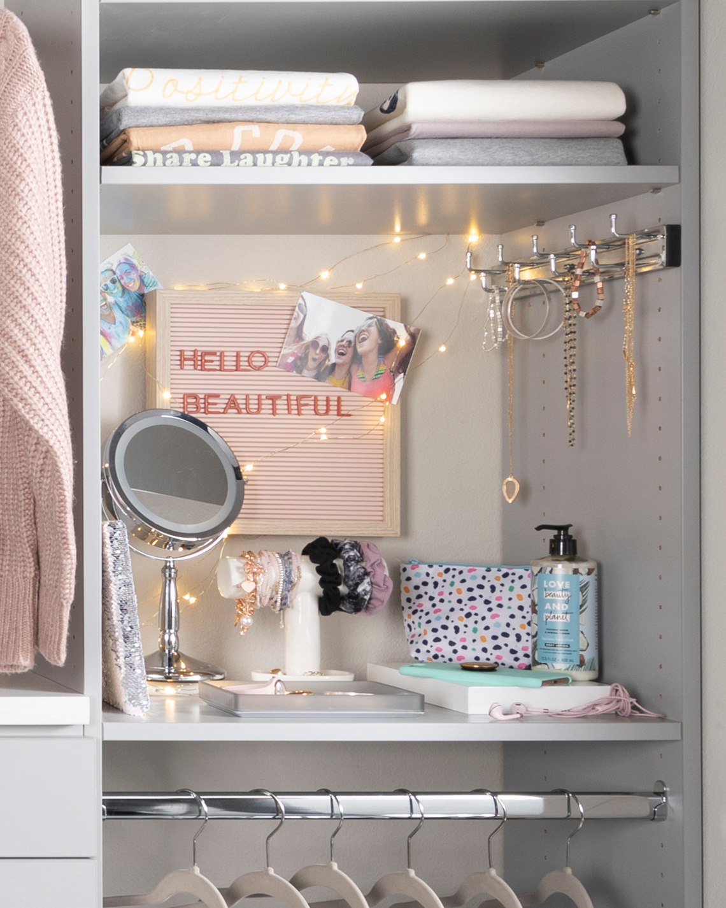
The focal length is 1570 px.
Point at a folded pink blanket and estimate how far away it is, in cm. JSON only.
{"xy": [492, 130], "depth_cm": 164.1}
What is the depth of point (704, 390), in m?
1.56
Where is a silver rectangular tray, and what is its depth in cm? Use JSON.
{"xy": [315, 701], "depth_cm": 158.1}
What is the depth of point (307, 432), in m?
1.88
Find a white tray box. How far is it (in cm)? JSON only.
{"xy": [487, 694], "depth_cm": 161.1}
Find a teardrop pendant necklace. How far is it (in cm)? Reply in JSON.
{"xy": [511, 480], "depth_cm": 187.5}
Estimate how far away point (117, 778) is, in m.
1.83
